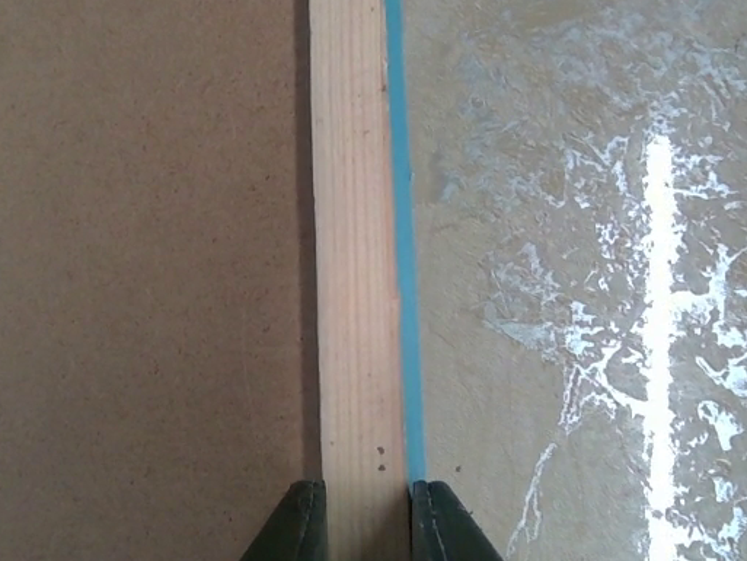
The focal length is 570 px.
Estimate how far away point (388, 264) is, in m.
0.105
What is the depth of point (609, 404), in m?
0.166
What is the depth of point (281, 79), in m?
0.168
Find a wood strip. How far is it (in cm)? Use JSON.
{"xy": [356, 255], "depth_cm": 10.6}
